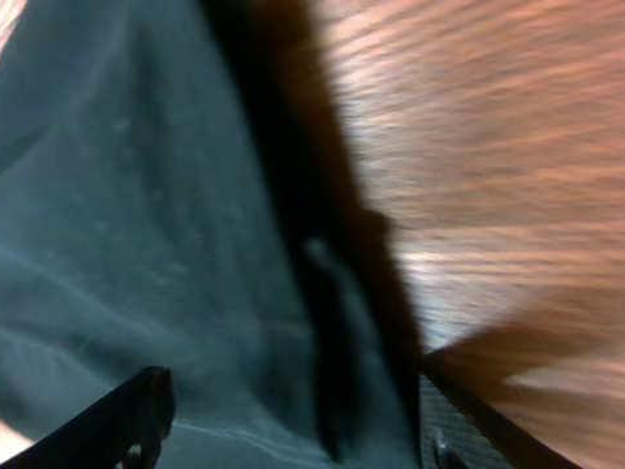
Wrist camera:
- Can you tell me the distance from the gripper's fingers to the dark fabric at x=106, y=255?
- 8.5 cm, roughly.
